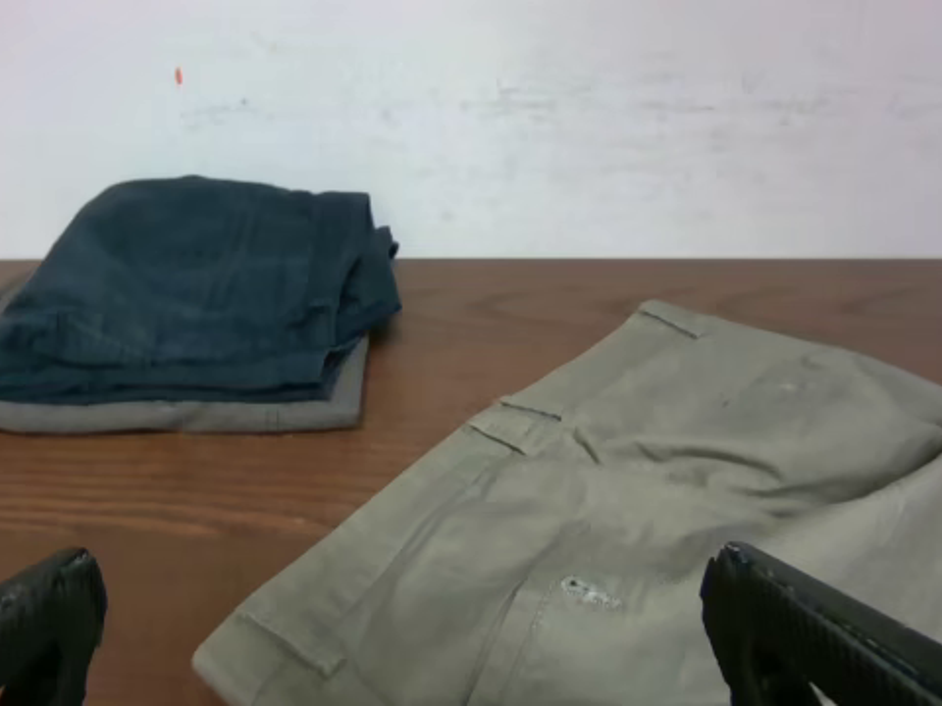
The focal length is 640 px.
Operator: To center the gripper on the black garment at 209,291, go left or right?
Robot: left
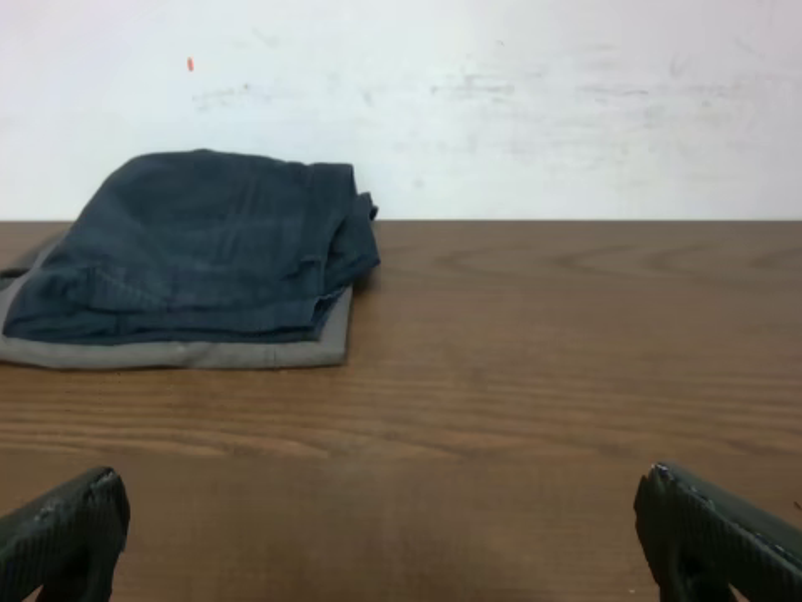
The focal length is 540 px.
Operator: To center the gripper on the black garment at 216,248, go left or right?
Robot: left
